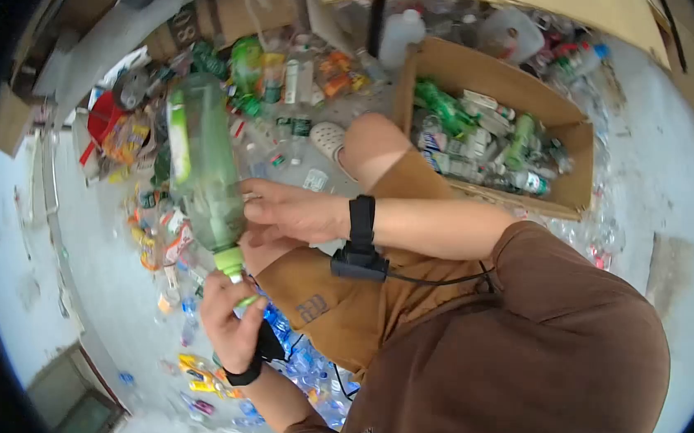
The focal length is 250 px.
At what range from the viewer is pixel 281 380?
12.54 inches

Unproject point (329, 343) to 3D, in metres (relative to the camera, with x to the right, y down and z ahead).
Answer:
(-0.032, 0.209, 0.380)

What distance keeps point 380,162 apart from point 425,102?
0.402m

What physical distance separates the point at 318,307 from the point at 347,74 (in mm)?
690

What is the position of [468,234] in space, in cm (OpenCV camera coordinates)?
(14.3, 2.2, 27.4)

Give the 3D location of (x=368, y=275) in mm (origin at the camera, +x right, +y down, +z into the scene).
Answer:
(25, 70, 297)

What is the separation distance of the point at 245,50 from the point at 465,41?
70.0 centimetres

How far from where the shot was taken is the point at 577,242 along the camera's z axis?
2.713 feet

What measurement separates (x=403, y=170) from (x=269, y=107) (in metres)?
0.535

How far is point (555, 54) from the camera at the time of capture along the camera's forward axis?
63.1 centimetres

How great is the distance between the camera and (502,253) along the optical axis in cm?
23.9

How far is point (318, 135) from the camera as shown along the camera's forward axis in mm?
766

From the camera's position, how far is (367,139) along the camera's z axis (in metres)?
0.380

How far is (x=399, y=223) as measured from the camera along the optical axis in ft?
0.942

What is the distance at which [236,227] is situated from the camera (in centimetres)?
26.7

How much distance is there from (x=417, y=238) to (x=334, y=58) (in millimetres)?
670

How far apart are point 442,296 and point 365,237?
182 mm

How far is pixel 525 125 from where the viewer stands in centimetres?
65.9
